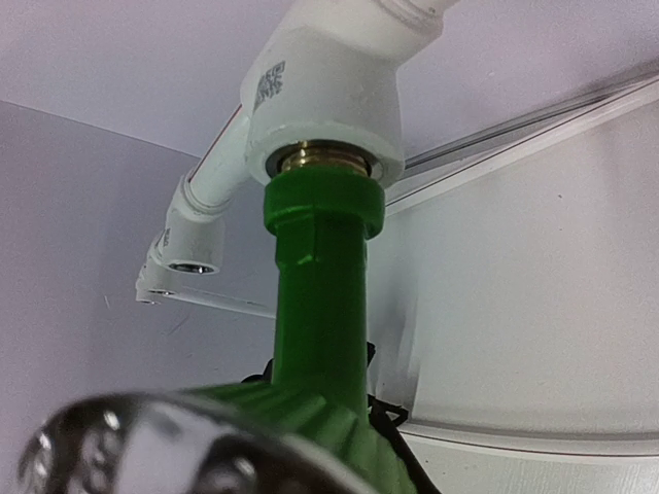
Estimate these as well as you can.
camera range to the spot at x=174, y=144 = 74.8 cm.
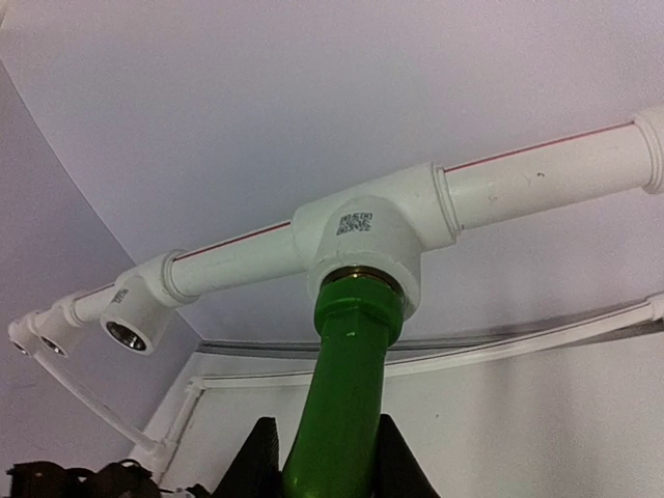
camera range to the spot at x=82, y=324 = 26.1 cm.
